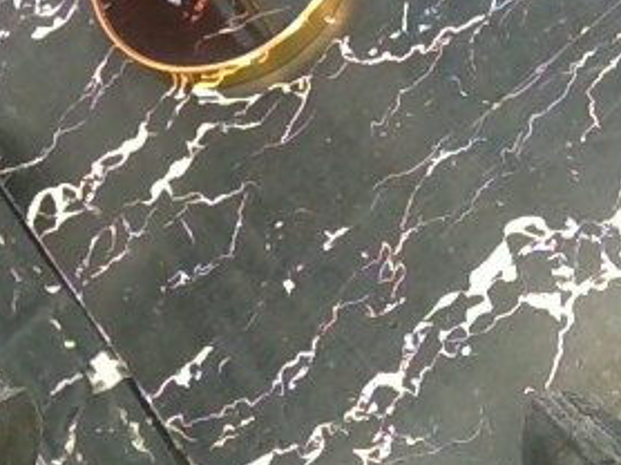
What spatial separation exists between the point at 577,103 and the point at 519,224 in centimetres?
6.8

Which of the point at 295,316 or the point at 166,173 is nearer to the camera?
the point at 295,316

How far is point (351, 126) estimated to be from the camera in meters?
0.475

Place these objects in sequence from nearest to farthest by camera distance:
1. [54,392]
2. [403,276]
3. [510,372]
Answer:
1. [510,372]
2. [403,276]
3. [54,392]

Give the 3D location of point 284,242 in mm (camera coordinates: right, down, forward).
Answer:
(-13, 6, 466)

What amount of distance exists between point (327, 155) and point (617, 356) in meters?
0.180

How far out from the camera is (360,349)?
438 millimetres

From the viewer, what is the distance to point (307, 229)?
0.465m

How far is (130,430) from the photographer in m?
0.464

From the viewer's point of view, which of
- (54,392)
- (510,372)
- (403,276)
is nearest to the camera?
(510,372)

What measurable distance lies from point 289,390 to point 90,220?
0.156 metres

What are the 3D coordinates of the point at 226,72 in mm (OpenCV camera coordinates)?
(-46, -88, 496)

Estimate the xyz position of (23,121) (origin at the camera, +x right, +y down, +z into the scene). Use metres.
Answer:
(-0.173, -0.066, 0.537)

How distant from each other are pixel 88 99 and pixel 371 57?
0.171m

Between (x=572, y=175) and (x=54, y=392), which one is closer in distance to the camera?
(x=572, y=175)

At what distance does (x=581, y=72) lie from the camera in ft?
1.468

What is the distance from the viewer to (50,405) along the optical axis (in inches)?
18.91

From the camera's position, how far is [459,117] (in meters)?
0.459

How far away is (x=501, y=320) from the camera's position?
1.386 feet

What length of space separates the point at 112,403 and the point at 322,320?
4.92 inches

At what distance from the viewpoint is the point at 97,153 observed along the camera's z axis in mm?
515

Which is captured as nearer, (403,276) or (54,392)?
(403,276)

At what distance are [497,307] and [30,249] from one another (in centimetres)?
27.0
